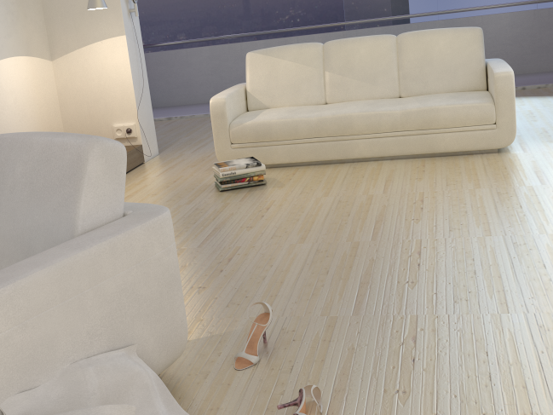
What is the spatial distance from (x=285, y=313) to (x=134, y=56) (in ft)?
13.0

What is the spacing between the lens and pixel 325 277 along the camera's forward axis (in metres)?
3.31

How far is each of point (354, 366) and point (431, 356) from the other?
0.25m

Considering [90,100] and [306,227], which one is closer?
[306,227]

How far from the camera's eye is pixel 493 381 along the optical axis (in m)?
2.31

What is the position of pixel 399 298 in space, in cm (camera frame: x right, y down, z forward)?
(48, 36, 300)

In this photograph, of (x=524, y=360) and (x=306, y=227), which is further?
(x=306, y=227)

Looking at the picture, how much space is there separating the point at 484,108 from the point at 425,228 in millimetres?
1740

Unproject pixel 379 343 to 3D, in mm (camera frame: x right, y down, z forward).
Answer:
(353, 468, 2633)

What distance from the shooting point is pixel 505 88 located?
5162 millimetres

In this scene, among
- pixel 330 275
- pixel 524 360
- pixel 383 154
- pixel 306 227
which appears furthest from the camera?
pixel 383 154

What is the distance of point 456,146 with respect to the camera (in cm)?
533

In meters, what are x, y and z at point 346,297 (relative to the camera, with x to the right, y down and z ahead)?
(0.28, 0.36, 3.06)

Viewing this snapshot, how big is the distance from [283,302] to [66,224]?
3.63 feet

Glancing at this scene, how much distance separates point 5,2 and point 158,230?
4.12 meters

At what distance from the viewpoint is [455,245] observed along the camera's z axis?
3.53m

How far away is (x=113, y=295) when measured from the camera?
2177 mm

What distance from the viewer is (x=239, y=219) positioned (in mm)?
4373

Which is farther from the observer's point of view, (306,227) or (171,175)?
(171,175)

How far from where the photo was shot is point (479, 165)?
5008mm

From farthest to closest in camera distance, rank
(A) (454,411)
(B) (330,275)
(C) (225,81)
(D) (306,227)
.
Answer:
(C) (225,81) → (D) (306,227) → (B) (330,275) → (A) (454,411)

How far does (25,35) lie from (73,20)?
0.44 meters

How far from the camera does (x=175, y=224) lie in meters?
4.41
